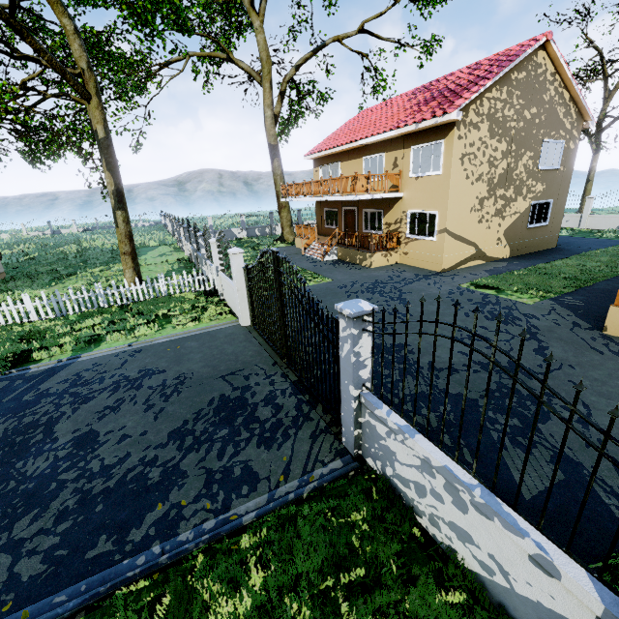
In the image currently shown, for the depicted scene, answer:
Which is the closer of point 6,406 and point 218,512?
point 218,512

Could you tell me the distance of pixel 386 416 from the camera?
4.09 meters

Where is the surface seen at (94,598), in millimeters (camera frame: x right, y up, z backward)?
(-2318, -3110, -3334)

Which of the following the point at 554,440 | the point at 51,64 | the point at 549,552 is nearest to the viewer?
the point at 549,552

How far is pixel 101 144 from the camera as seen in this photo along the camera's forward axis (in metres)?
12.7

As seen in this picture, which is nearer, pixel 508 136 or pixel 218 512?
pixel 218 512

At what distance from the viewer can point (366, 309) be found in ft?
13.6

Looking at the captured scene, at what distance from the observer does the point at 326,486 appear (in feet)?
14.8

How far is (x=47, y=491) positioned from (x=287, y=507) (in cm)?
371

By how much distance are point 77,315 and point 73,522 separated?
31.7 feet

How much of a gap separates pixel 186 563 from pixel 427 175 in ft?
53.3

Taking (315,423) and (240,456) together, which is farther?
(315,423)

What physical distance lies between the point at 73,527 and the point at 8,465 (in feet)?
7.21

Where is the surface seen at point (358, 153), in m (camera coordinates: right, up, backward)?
(3.00, 9.60, -19.03)

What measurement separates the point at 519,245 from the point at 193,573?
20.4m

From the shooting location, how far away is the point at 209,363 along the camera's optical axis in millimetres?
8055

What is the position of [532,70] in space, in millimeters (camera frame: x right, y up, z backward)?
(10208, 10961, -14172)

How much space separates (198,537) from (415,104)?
20.0 meters

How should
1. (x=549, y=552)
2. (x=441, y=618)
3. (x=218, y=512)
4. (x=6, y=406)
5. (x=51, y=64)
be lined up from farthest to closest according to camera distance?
(x=51, y=64), (x=6, y=406), (x=218, y=512), (x=441, y=618), (x=549, y=552)

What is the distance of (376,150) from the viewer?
1756 centimetres

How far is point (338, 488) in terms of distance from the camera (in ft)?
14.2

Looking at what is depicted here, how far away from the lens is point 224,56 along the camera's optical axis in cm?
2523

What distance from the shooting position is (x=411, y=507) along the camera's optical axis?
401 cm
